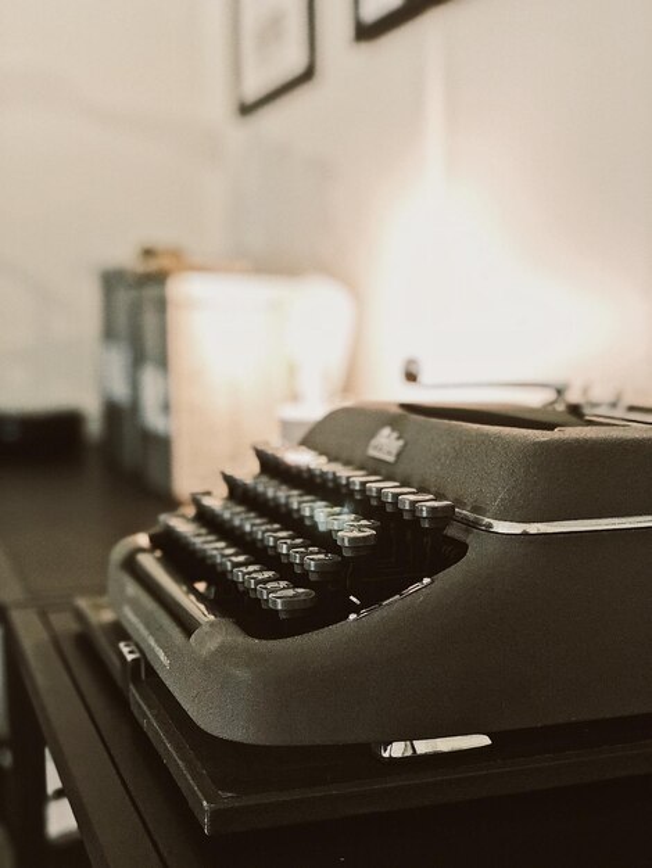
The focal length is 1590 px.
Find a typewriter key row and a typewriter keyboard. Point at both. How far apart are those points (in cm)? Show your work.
Typewriter key row: at (236, 569), depth ≈ 61.4 cm
Typewriter keyboard: at (305, 544), depth ≈ 60.6 cm
Offset in the image plane ≈ 2.9 cm
Depth offset = 61.4 - 60.6 = 0.8 cm
Distance = √(offset in the image plane² + depth offset²) = √(2.9² + 0.8²) = 3.0 cm
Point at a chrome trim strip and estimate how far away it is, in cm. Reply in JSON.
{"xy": [430, 746], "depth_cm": 55.7}
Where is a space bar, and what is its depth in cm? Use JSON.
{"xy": [171, 592], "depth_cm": 65.3}
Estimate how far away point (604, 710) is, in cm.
57.4
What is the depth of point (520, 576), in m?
0.566
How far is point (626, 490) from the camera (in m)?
0.578
